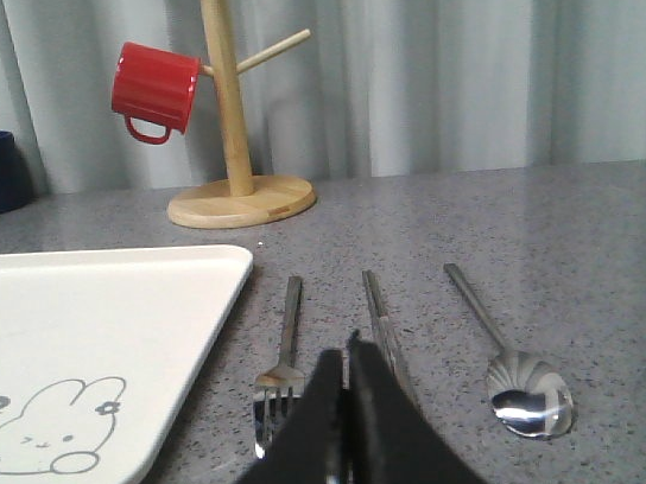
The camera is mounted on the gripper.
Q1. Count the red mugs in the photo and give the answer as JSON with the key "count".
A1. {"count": 1}

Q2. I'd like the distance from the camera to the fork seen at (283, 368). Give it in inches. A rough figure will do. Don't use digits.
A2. eleven inches

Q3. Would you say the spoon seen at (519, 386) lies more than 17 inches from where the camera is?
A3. no

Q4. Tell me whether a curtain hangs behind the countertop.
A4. Yes, a pale curtain hangs behind the countertop.

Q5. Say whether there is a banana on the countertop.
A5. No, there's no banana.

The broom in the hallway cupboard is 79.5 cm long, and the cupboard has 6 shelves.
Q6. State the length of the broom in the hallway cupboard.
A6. The broom in the hallway cupboard is 79.5 cm long.

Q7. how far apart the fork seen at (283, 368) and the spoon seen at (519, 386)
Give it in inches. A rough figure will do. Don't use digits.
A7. five inches

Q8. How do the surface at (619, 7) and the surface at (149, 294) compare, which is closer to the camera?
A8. the surface at (149, 294)

